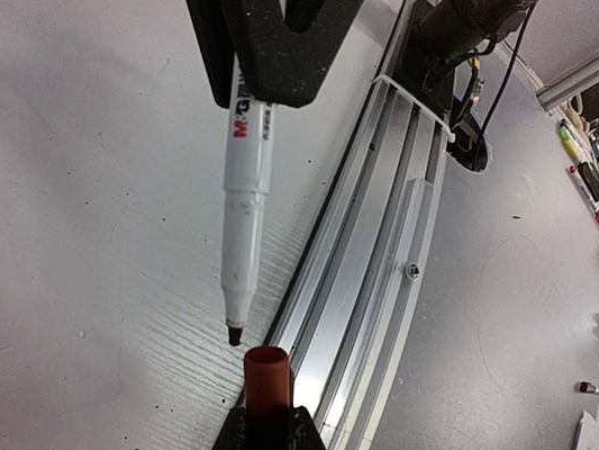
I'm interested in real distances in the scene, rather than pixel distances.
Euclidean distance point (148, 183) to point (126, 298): 6.9 cm
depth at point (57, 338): 16.4 cm
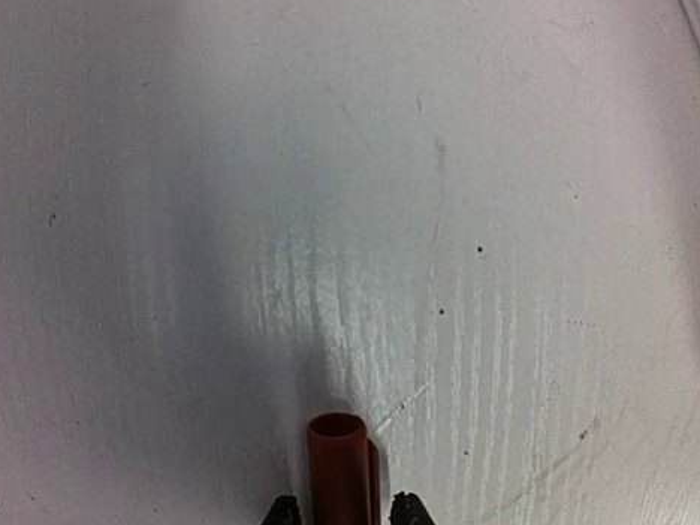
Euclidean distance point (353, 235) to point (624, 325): 7.4 cm
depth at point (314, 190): 8.6 cm
